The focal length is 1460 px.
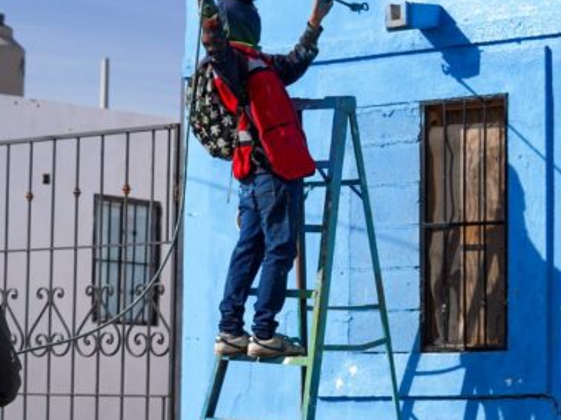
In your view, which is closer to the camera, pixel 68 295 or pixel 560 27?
pixel 560 27

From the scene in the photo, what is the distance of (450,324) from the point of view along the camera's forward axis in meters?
7.72

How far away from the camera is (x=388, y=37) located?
7.93 meters

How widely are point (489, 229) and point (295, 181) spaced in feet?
4.57

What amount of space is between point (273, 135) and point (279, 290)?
703 millimetres

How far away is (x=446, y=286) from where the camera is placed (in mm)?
7752

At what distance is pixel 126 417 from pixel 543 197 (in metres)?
8.28

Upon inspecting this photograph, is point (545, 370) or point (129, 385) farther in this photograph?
point (129, 385)

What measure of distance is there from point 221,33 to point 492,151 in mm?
1863

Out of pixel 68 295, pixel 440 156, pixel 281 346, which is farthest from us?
pixel 68 295

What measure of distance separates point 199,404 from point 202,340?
36 centimetres

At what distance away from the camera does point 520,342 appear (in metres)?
7.37

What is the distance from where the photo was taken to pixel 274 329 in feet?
21.7

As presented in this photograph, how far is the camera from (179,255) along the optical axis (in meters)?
9.49

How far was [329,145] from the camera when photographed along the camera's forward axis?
26.3 feet

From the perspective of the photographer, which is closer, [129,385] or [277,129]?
[277,129]

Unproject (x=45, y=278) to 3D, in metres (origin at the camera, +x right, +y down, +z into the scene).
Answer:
(-2.31, 0.68, 14.36)

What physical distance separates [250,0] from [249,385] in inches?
91.9

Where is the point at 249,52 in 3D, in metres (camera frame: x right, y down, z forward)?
(-0.14, -0.73, 6.79)

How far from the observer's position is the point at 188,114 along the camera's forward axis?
22.4 feet

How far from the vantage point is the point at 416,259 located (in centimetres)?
776

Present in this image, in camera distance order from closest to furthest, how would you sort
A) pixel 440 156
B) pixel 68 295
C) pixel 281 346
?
pixel 281 346
pixel 440 156
pixel 68 295

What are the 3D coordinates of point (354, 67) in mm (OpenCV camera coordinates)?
(407, -784, 8060)
